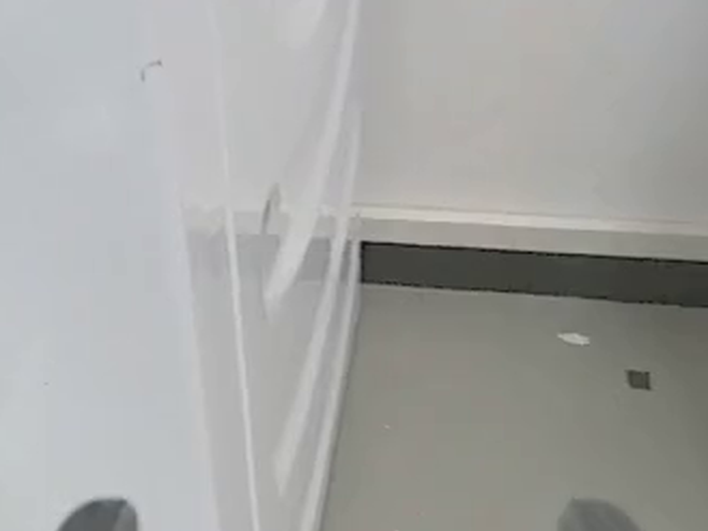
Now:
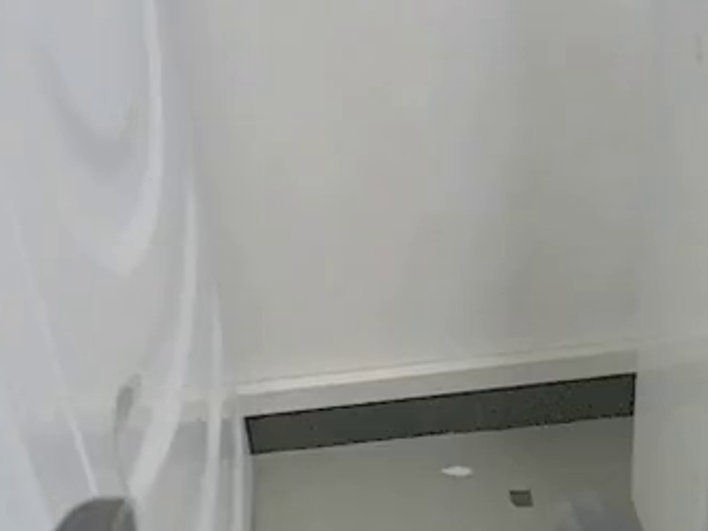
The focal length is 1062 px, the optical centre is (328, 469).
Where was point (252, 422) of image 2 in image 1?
[368, 248]
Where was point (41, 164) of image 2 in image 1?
out of view
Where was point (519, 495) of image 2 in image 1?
[637, 376]
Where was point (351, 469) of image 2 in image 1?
[463, 315]
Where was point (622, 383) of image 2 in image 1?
out of view
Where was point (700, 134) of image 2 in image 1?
out of view
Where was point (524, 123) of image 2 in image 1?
out of view
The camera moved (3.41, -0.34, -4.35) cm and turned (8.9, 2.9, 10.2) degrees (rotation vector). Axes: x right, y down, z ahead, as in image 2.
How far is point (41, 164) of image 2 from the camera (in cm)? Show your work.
In image 1: out of view, so can't triangulate
Depth ~ 36.3 cm
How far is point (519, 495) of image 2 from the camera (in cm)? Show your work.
In image 1: (637, 376)
Lens distortion: small
With the camera's turn undone = (637, 376) rotated by (-8.9, -2.9, -10.2) degrees = (572, 493)
Disparity in x = 572 - 519 = 53 px
Pixels from centre = 572 - 328 = 244 px
Depth = (focal length * move right - pixels from centre * move ahead) / disparity = (1062 * 3.41 - 244 * (-4.35)) / 53 = (3621.42 - (-1061.4)) / 53 = 4682.82 / 53 = 88.4 cm
